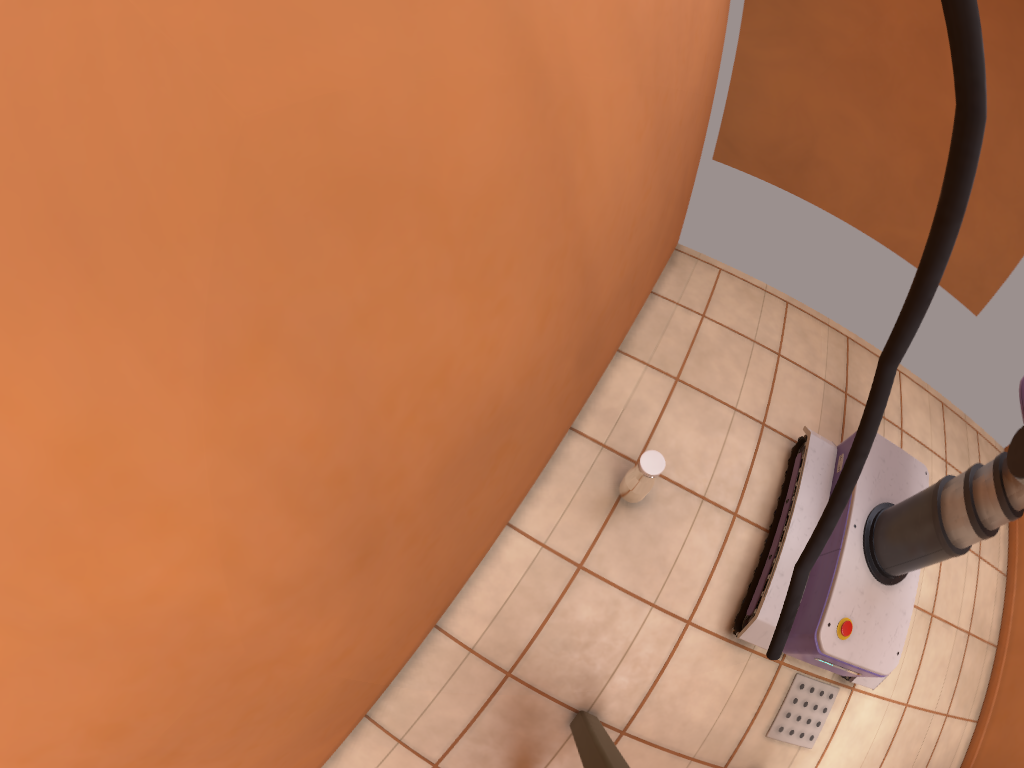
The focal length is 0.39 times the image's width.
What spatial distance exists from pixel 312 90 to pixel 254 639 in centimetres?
37.2

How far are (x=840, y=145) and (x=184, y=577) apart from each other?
265.7 cm

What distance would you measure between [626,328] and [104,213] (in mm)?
1163

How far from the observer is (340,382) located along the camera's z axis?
22.3 cm

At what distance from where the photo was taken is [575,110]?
30.0cm

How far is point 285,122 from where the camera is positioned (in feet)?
0.38

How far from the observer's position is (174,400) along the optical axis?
0.13m

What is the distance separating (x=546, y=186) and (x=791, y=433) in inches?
42.36

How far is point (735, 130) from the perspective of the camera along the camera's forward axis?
166.9 centimetres

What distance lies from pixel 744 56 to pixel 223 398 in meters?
2.46

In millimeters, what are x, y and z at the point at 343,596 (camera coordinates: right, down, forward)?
(-172, 216, 338)

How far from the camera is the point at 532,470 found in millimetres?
853

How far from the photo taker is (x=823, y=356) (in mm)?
1108

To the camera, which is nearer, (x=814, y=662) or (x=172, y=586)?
(x=172, y=586)

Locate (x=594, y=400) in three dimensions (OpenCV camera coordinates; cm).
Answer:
(22.6, 4.5, 106.9)

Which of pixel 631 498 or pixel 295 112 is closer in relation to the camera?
pixel 295 112

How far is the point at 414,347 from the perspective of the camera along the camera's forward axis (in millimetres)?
275

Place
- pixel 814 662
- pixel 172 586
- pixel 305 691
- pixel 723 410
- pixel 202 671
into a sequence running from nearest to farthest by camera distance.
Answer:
pixel 172 586 → pixel 202 671 → pixel 305 691 → pixel 814 662 → pixel 723 410

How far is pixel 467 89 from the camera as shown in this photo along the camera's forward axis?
0.617 ft

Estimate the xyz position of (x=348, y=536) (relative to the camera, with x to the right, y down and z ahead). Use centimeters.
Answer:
(-14.1, 13.1, 30.3)

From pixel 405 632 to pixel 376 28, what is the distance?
0.78 m

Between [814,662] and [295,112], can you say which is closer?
[295,112]

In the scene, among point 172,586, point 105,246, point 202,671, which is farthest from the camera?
point 202,671
